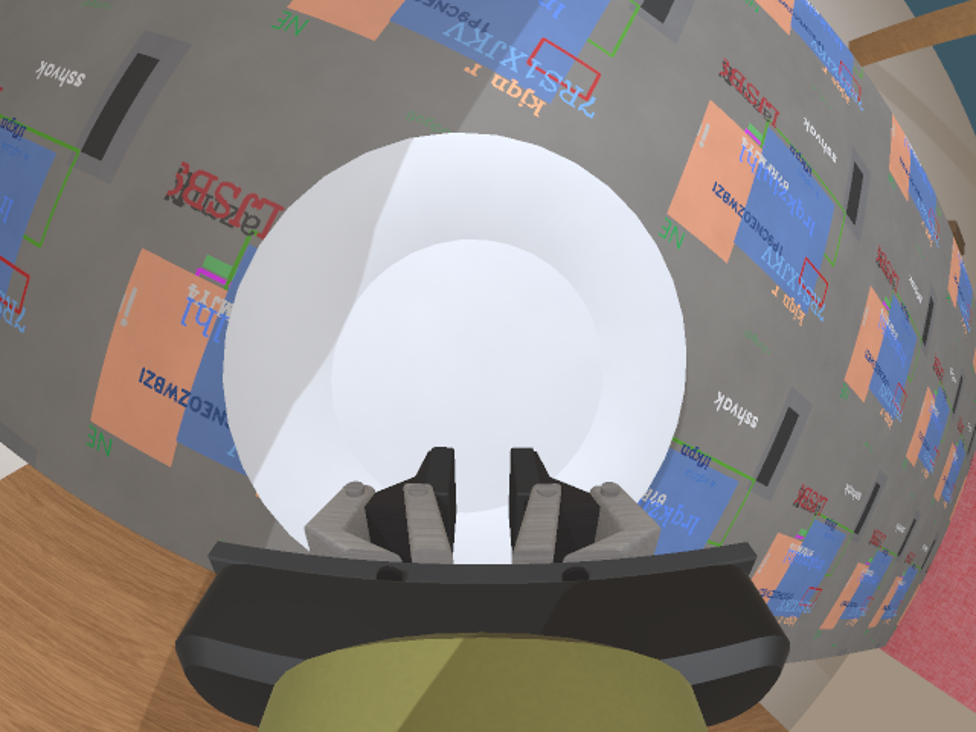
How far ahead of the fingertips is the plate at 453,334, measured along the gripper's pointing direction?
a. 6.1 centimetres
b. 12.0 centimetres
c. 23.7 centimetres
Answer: b
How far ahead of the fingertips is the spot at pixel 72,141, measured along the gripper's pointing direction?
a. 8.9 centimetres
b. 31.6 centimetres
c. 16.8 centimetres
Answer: a
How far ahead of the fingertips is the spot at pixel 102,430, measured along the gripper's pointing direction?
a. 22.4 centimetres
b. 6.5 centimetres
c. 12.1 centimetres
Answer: b
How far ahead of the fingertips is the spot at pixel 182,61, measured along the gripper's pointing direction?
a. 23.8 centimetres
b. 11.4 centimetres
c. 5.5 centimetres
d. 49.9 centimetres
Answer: b
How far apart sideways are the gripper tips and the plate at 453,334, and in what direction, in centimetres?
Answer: 1.5 centimetres to the left
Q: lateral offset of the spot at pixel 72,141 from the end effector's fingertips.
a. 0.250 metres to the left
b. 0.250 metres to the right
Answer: a
